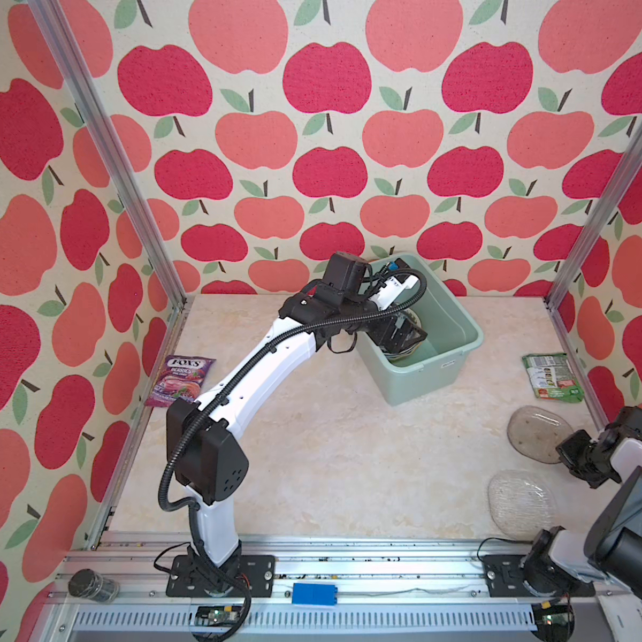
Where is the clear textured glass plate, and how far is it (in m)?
(501, 494), 0.854 m
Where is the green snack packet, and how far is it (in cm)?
(564, 385), 102.1 cm
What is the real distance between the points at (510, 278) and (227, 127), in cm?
90.0
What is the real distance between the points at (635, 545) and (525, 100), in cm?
86.0
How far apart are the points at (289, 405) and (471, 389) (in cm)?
47.6
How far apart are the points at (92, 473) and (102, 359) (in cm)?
24.9
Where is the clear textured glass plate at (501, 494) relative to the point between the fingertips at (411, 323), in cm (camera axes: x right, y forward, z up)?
21.0, 8.5, -37.0
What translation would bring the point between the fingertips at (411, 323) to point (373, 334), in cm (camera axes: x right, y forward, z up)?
-7.9, -6.2, -2.1
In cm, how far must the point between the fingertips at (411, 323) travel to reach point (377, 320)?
10.9
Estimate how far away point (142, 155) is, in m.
0.924
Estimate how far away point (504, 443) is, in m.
0.928
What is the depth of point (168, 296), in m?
1.236
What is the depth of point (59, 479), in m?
0.759
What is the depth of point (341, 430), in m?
0.954
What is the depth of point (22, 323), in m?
0.666
